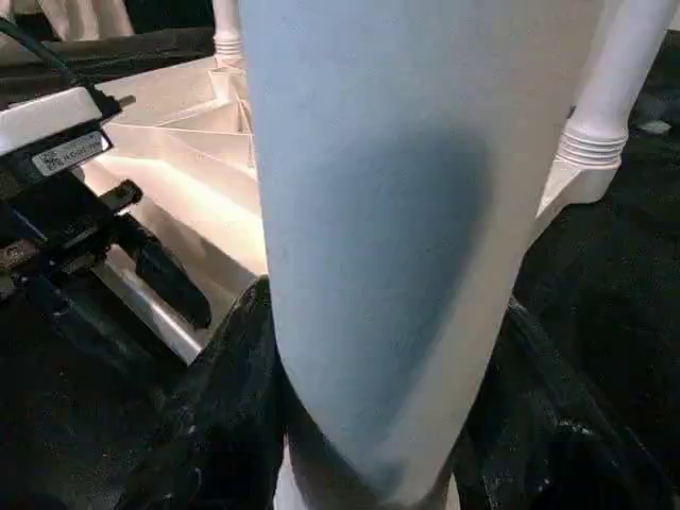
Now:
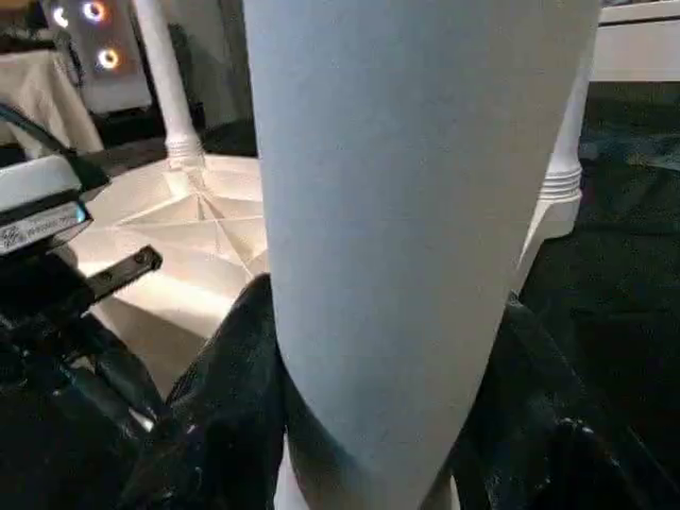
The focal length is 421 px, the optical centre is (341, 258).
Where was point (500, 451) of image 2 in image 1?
on the gripper
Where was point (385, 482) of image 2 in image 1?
moved
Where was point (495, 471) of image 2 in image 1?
on the gripper
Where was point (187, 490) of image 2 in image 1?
on the gripper
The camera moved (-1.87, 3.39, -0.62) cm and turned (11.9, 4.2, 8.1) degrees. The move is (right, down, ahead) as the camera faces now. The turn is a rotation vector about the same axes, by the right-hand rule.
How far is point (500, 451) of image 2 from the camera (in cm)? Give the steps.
Same point in image 1: it moves with the camera, so can't triangulate
Estimated depth ≈ 6.9 cm
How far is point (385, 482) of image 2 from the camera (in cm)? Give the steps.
Same point in image 1: it moved, so can't triangulate
Estimated depth ≈ 7.3 cm
